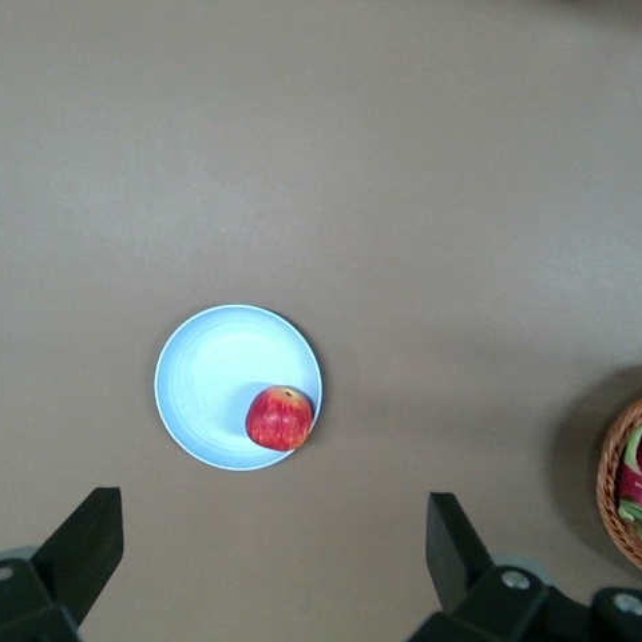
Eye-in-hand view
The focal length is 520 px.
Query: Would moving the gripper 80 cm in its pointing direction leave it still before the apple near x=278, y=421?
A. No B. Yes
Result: A. No
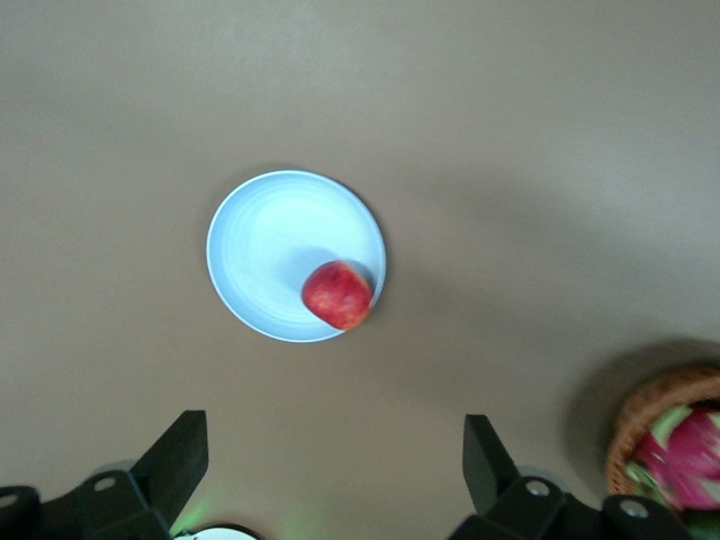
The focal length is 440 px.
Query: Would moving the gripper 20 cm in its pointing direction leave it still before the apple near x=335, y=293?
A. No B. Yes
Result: B. Yes
